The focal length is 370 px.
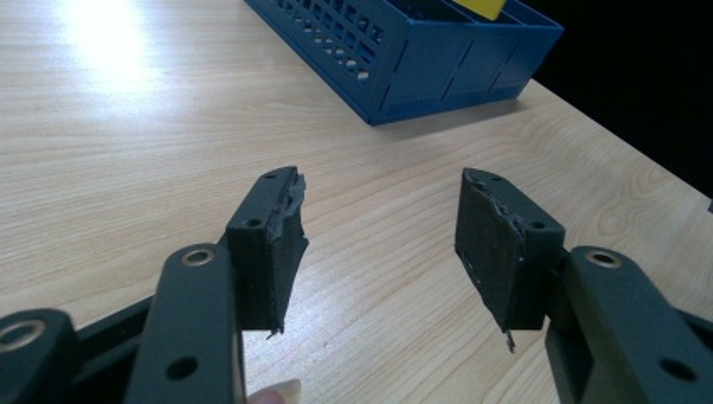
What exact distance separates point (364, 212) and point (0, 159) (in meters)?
0.198

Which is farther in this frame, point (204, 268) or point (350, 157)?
point (350, 157)

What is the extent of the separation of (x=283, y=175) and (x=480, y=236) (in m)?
0.055

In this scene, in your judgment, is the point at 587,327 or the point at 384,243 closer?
the point at 587,327

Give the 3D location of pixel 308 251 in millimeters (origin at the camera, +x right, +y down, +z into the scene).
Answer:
(-27, 28, 205)

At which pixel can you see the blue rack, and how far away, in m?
[421, 51], 0.277 m

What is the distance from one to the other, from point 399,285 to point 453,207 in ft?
0.289

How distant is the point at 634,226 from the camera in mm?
324

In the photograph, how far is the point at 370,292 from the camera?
0.651 feet

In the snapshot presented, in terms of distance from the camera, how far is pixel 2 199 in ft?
0.570

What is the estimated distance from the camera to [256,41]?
0.356 m

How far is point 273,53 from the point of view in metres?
0.348

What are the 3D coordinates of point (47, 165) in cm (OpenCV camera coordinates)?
(-16.5, -1.9, 19.3)

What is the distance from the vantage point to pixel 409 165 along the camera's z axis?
0.947 feet

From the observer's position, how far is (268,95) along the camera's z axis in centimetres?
29.8

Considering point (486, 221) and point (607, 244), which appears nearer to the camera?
point (486, 221)

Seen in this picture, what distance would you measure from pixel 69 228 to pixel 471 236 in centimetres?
18.4

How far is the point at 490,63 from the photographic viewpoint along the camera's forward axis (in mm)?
351
